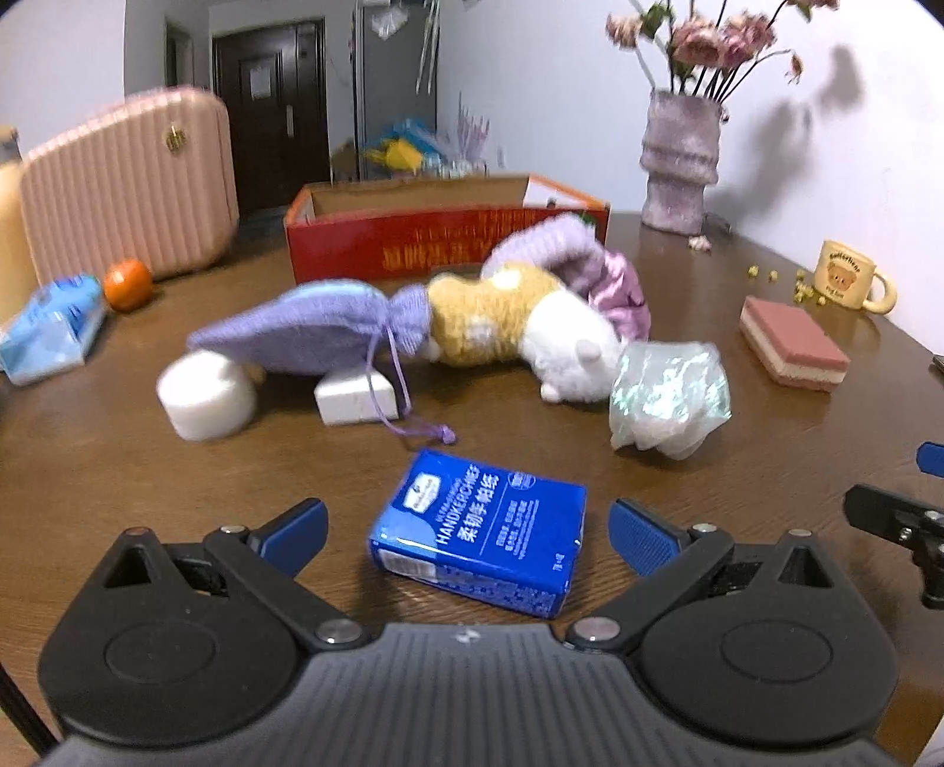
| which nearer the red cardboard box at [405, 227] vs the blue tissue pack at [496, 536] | blue tissue pack |
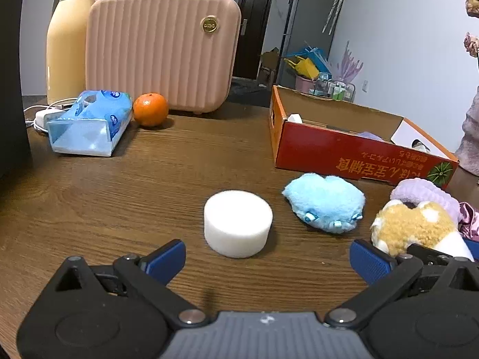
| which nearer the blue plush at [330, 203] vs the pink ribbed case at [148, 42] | blue plush |
